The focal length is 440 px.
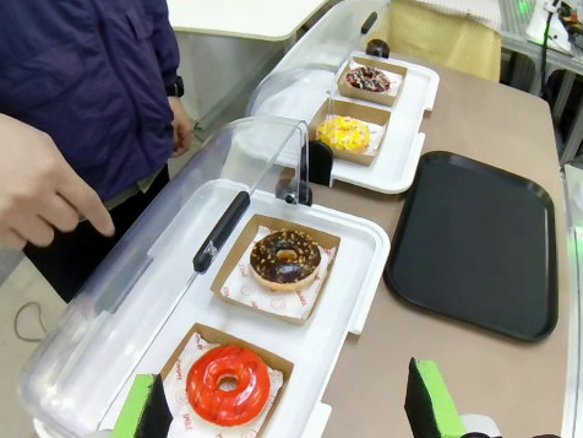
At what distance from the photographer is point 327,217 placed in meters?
0.64

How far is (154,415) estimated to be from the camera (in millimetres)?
118

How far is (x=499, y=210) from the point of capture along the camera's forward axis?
0.70 meters

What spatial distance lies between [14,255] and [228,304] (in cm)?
161.9

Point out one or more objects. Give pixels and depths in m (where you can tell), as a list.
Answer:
- glossy red-glazed ring donut (225, 382)
- shallow square brown cardboard tray (181, 366): 0.480 m
- chocolate-brown donut (285, 257): 0.581 m
- white display tray (344, 326): 0.529 m

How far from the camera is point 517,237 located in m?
0.66

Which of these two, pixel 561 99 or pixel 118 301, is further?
pixel 561 99

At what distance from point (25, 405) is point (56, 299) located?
4.258 feet

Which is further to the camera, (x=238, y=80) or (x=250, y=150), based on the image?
(x=238, y=80)

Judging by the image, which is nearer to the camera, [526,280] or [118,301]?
[118,301]

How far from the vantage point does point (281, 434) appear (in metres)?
0.44

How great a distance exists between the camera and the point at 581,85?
1.94 metres

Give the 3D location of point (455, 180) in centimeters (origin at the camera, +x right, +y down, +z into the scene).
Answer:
(28.6, -6.8, 74.1)

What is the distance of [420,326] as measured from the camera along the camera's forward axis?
1.791ft

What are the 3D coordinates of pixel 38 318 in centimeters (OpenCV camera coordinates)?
(-97.7, 37.9, 149.6)

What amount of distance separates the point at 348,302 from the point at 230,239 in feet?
0.62

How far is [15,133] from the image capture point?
31.7 cm

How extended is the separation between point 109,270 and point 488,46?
1.61 m
